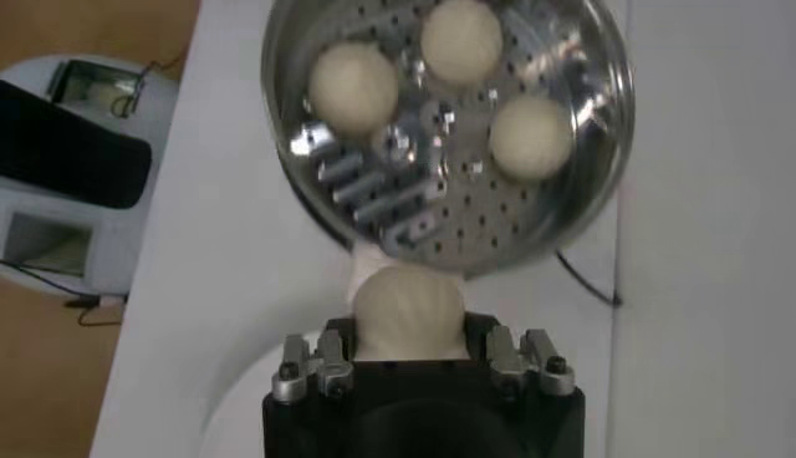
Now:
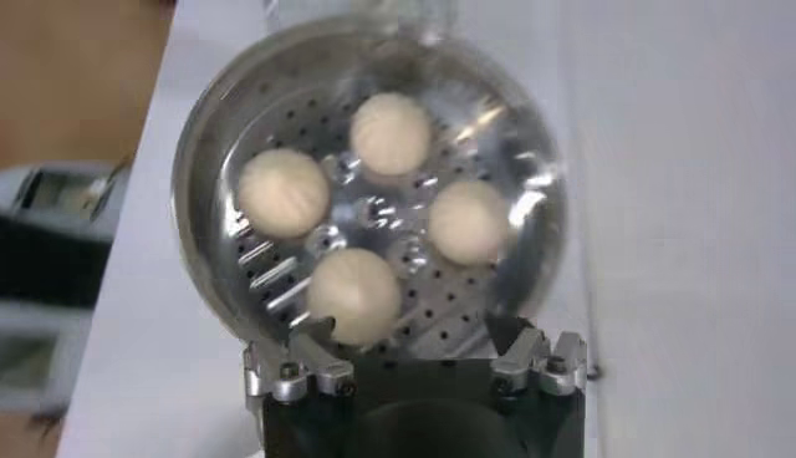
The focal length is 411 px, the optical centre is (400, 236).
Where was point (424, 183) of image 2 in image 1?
[487, 96]
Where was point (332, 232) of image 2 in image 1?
[397, 133]
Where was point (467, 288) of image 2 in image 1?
[519, 201]
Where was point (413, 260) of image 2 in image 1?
[472, 170]
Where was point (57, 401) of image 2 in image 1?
[94, 288]
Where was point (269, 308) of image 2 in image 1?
[335, 199]
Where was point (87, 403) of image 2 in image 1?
[148, 278]
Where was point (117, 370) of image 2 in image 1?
[174, 251]
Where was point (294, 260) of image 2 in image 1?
[359, 156]
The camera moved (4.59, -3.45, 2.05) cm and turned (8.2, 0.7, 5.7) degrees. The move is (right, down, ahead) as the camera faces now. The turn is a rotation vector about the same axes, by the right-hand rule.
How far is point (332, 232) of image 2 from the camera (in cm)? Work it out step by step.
Same point in image 1: (397, 133)
Lens distortion: small
With the camera's turn undone = (397, 133) rotated by (-8.2, -0.7, -5.7) degrees = (385, 195)
Parallax in x = 385 - 332 = 53 px
Pixels from centre = 385 - 400 = -15 px
Depth = (focal length × move right - pixels from centre × move ahead) / parallax = (411 × 4.59 - (-15) × 2.05) / 53 = (1886.49 - (-30.75)) / 53 = 1917.24 / 53 = 36.2 cm
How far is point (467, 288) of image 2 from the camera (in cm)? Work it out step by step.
Same point in image 1: (519, 201)
Lens distortion: small
With the camera's turn undone = (519, 201) rotated by (-8.2, -0.7, -5.7) degrees = (512, 249)
Parallax in x = 512 - 467 = 45 px
Pixels from centre = 512 - 400 = 112 px
Depth = (focal length × move right - pixels from centre × move ahead) / parallax = (411 × 4.59 - 112 × 2.05) / 45 = (1886.49 - 229.6) / 45 = 1656.89 / 45 = 36.8 cm
